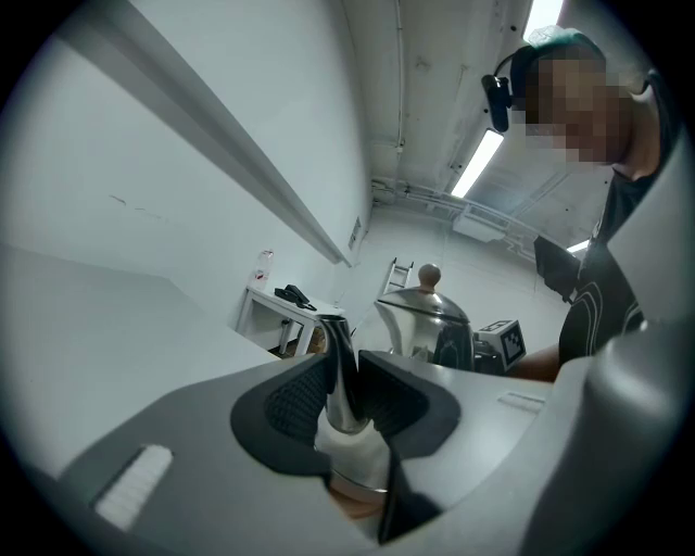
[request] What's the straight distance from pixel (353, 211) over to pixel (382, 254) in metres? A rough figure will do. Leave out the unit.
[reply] 1.3
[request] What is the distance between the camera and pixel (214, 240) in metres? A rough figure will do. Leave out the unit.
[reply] 0.7
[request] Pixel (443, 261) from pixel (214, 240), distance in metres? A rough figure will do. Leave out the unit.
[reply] 3.7
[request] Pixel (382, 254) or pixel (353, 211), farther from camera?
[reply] pixel (382, 254)
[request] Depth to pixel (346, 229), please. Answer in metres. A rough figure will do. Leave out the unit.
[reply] 2.4
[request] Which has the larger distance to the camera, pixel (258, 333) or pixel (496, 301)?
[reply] pixel (496, 301)
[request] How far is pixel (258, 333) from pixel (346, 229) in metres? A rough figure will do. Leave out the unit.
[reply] 1.8
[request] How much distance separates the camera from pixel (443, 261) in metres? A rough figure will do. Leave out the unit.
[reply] 3.1
